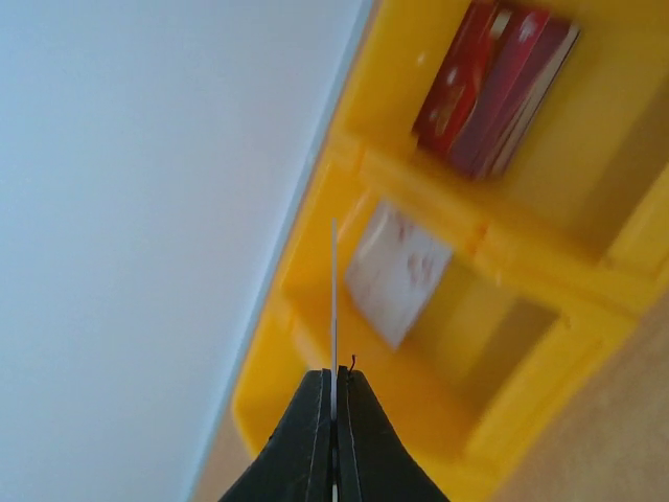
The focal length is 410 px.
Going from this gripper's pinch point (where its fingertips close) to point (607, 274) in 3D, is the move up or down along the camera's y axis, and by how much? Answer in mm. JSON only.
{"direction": "up", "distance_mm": 23}

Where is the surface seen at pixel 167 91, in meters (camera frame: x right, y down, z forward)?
(-0.134, -0.128, 0.335)

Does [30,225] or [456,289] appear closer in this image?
[456,289]

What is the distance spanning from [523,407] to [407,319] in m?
0.087

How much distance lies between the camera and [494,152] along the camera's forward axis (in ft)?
0.765

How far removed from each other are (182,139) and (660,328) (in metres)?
0.358

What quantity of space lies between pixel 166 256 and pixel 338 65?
254mm

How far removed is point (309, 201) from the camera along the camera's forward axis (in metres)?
0.276

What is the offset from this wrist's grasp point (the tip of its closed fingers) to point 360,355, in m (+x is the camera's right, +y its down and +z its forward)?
(0.018, 0.035, 0.168)

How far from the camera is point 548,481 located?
223 millimetres

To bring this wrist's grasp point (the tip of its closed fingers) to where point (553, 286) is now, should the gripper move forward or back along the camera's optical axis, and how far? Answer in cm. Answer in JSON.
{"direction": "forward", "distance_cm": 7.3}

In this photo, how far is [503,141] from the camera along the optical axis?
23.1cm

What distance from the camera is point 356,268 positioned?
12.03 inches

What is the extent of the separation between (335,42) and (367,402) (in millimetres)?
384

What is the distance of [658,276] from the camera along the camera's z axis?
0.168 meters

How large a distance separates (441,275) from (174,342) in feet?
1.137

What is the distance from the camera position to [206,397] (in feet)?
1.807

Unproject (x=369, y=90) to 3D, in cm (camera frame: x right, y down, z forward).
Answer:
(2.3, -9.4, 24.4)

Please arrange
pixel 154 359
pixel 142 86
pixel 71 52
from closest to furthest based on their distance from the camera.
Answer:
1. pixel 71 52
2. pixel 142 86
3. pixel 154 359

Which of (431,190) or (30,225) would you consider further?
(30,225)

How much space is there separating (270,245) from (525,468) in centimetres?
32.7

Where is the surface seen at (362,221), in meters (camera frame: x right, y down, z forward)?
(0.022, -0.019, 0.298)

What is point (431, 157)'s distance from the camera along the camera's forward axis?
260 mm

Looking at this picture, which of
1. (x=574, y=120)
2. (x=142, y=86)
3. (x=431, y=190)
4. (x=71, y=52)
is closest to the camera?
(x=431, y=190)

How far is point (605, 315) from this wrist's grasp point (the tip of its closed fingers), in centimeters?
14.3

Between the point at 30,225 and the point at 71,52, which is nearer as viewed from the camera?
the point at 71,52

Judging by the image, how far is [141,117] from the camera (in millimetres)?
335
